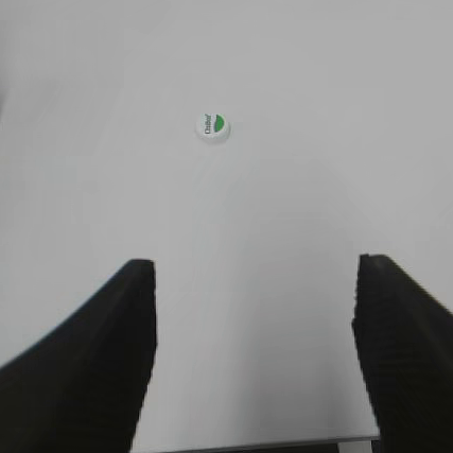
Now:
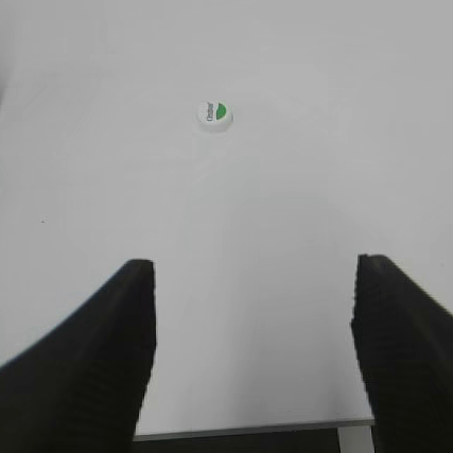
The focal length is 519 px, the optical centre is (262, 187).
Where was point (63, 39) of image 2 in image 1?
[60, 48]
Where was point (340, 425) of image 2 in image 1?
[340, 441]
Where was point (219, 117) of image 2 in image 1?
[217, 129]
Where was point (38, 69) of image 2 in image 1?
[36, 79]
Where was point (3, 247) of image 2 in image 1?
[7, 265]
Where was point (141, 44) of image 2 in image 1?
[139, 52]
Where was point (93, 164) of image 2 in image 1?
[94, 178]
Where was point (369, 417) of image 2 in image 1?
[371, 431]
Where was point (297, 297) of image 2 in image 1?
[297, 312]
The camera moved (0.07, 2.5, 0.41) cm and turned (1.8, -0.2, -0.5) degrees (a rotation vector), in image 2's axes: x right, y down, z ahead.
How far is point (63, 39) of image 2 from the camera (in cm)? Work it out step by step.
Same point in image 1: (60, 48)
Lens distortion: small
With the camera's turn undone = (60, 48) rotated by (-1.8, 0.2, 0.5) degrees = (65, 64)
Shift in y = 64 - 39 = 25 px
Pixels from centre = 64 - 187 = -123 px
Depth = (focal length × move down - pixels from centre × move ahead) / shift = (519 × 2.5 - (-123) × 0.41) / 25 = (1297.5 - (-50.43)) / 25 = 1347.93 / 25 = 53.9 cm
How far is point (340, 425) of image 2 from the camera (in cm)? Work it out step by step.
Same point in image 1: (340, 441)
Lens distortion: small
With the camera's turn undone = (340, 441) rotated by (-1.8, 0.2, 0.5) degrees = (341, 462)
Shift in y = 462 - 425 = 37 px
Pixels from centre = 462 - 187 = 275 px
Depth = (focal length × move down - pixels from centre × move ahead) / shift = (519 × 2.5 - 275 × 0.41) / 37 = (1297.5 - 112.75) / 37 = 1184.75 / 37 = 32.0 cm
